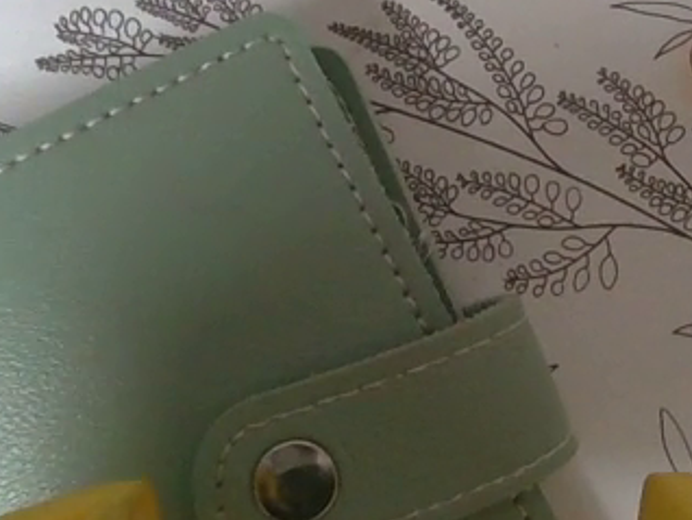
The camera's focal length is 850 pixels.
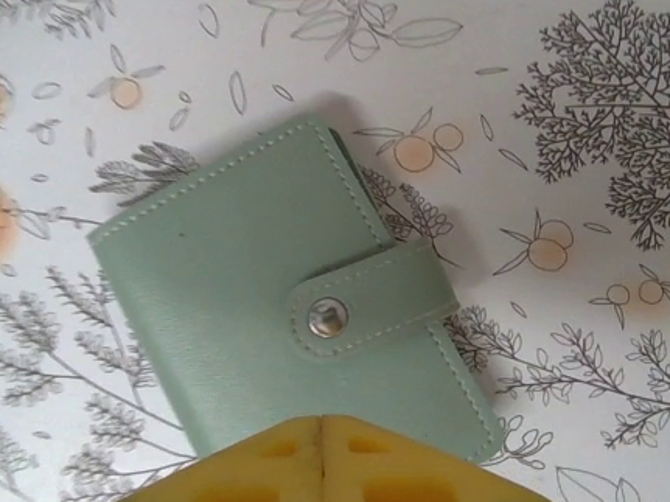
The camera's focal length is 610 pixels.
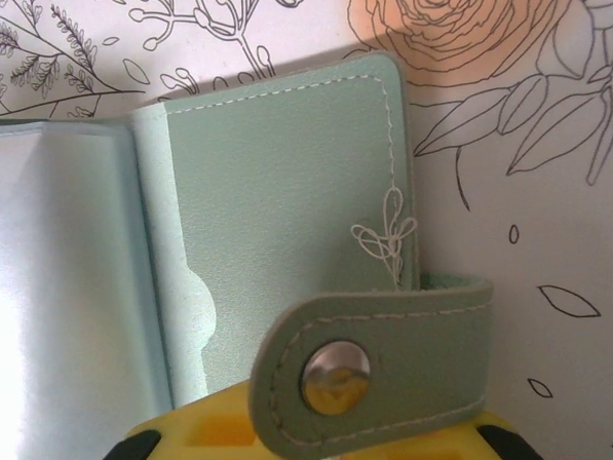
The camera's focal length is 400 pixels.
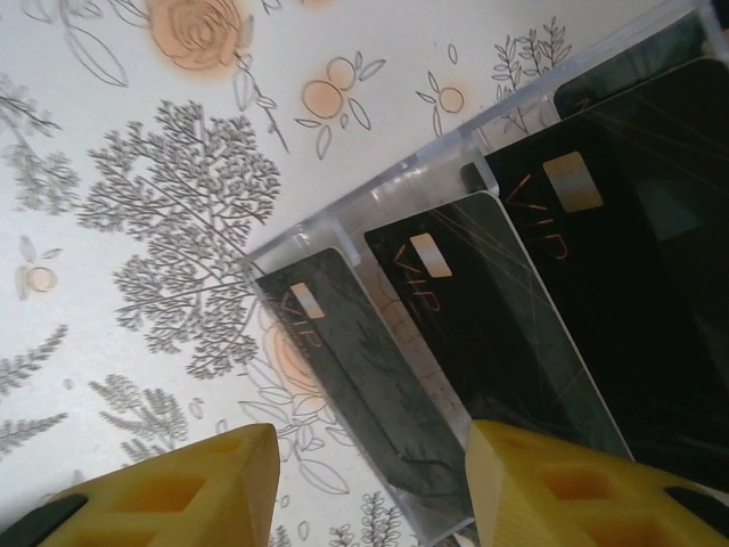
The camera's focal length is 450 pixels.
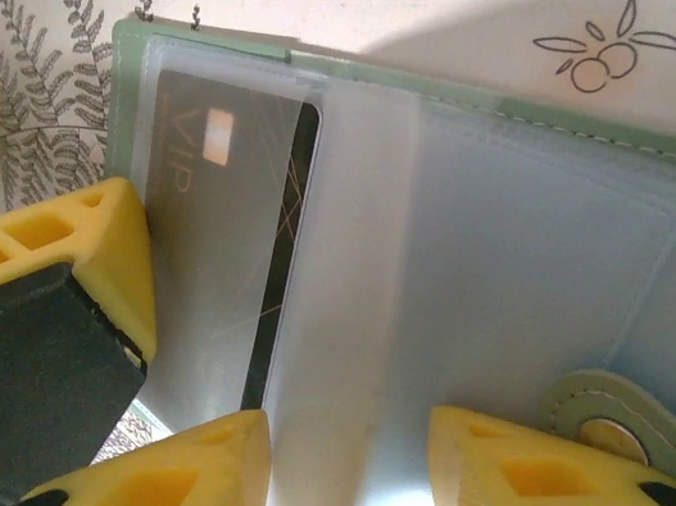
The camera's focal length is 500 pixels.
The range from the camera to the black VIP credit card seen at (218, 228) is 122 millimeters.
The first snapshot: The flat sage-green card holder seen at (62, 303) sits 102 millimeters from the camera.
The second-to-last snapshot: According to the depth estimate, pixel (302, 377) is 149 millimeters from the camera.
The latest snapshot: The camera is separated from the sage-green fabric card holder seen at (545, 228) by 78 millimeters.
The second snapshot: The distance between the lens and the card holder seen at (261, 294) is 159 millimeters.
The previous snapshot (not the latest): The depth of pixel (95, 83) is 130 millimeters.
